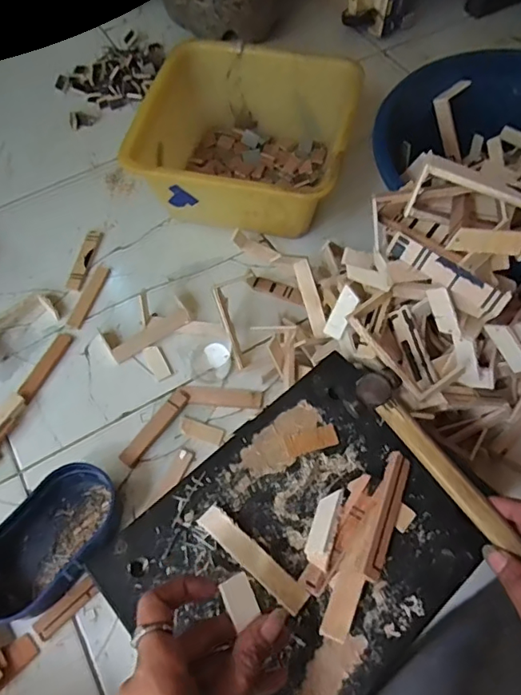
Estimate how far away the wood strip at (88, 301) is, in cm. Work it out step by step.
Endpoints: (104, 266), (70, 329)
True size ≈ 9.4 cm
Size in the image = sqrt((104 - 70)^2 + (329 - 266)^2) = 72 px
Focal length ≈ 530 px
Distance from the camera = focal length * true size / size in the image = 530 * 9.4 / 72 = 69.2 cm
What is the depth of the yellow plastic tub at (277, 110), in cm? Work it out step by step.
Endpoints: (132, 120), (345, 153)
True size ≈ 29.6 cm
Size in the image = sqrt((345 - 132)^2 + (153 - 120)^2) = 216 px
Distance from the camera = focal length * true size / size in the image = 530 * 29.6 / 216 = 72.6 cm
